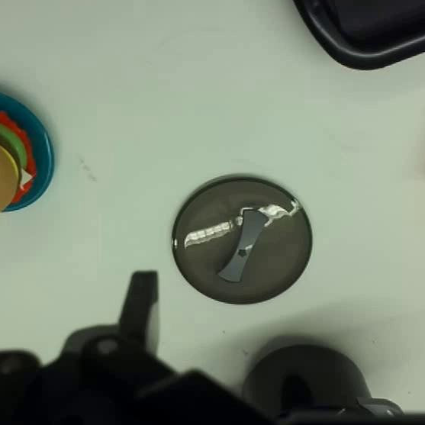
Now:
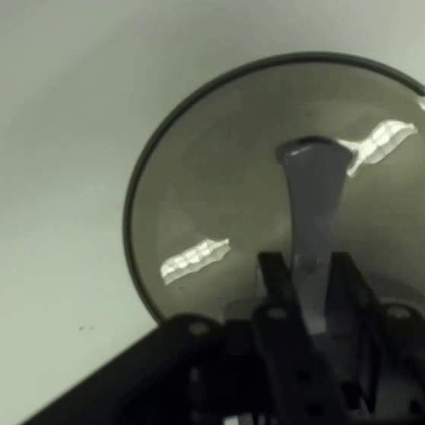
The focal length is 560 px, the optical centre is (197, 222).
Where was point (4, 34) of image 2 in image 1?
[175, 180]
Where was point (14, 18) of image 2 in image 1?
[183, 174]
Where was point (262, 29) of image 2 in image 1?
[309, 212]
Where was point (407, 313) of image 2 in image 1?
on the gripper
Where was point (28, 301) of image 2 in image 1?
hidden
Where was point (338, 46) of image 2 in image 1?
[345, 229]
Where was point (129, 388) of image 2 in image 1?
on the gripper
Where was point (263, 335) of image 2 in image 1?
on the gripper
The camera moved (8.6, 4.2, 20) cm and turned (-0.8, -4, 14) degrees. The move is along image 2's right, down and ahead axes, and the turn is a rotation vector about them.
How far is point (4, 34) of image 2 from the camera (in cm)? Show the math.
In image 1: (175, 180)
Lens distortion: small
With the camera's turn undone = (175, 180) rotated by (0.8, 4, -14) degrees = (203, 174)
Disparity in x = 203 - 4 = 199 px
Pixels from centre = 203 - 197 = 6 px
Depth = (focal length × move right - pixels from centre × move ahead) / disparity = (560 × 8.6 - 6 × 20) / 199 = (4816 - 120) / 199 = 4696 / 199 = 23.6 cm
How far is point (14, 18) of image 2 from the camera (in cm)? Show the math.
In image 1: (183, 174)
Lens distortion: small
With the camera's turn undone = (183, 174) rotated by (0.8, 4, -14) degrees = (210, 166)
Disparity in x = 210 - 14 = 196 px
Pixels from centre = 210 - 197 = 13 px
Depth = (focal length × move right - pixels from centre × move ahead) / disparity = (560 × 8.6 - 13 × 20) / 196 = (4816 - 260) / 196 = 4556 / 196 = 23.2 cm
